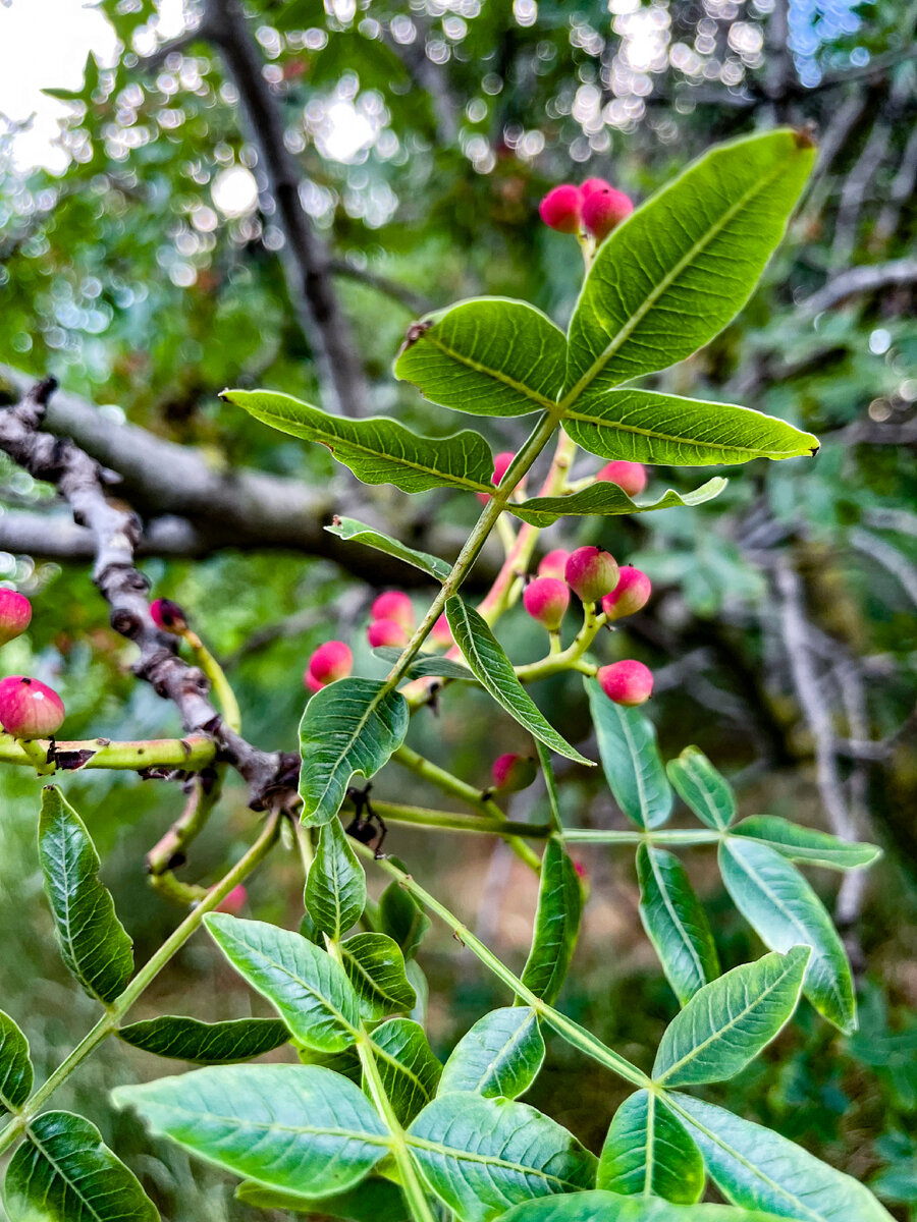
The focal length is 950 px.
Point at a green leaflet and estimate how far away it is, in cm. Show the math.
Pixel: (267, 1123)
Opposite edges: (112, 1094), (386, 1148)
Size in the image = sqrt((386 - 112)^2 + (1148 - 1094)^2) = 279 px
Physical size: about 4.2 cm
Depth = focal length * physical size / size in the image = 950 * 4.2 / 279 = 14.3 cm
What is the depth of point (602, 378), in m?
0.16
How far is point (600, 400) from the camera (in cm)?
15.9
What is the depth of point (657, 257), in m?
0.14
